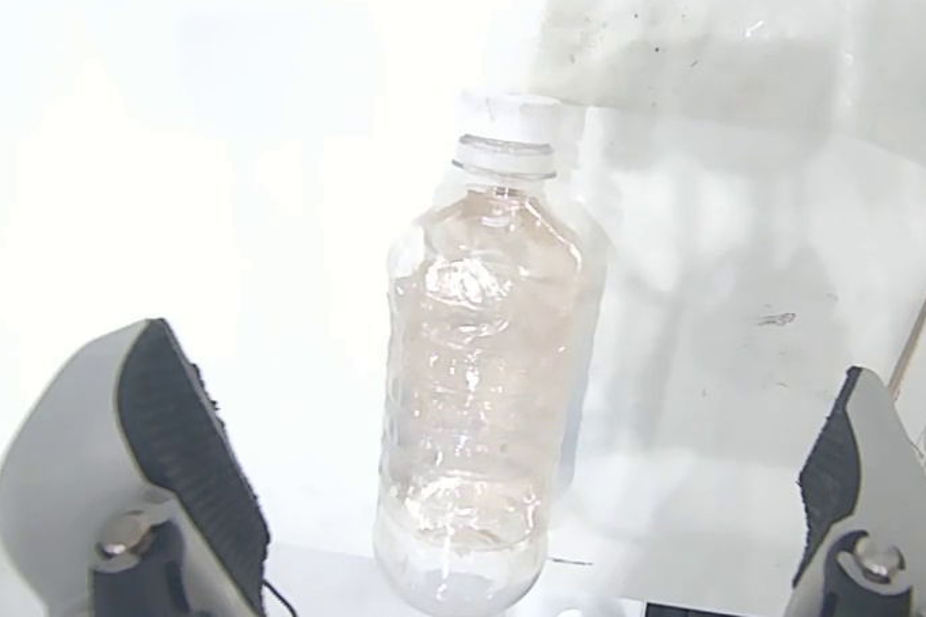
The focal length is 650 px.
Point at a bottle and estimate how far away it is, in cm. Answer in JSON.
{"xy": [490, 273], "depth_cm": 18.7}
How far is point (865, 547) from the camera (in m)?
0.081
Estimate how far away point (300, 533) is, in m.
0.310
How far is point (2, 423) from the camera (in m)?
0.308
